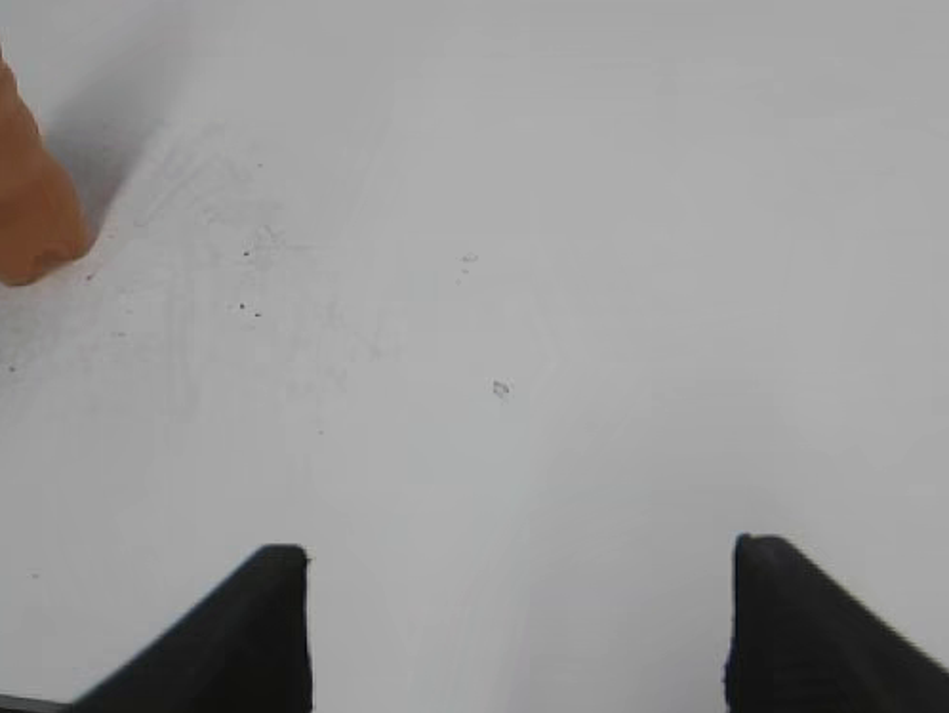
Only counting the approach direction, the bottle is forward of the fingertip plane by 331 mm.
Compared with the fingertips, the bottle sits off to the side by 226 mm to the left.
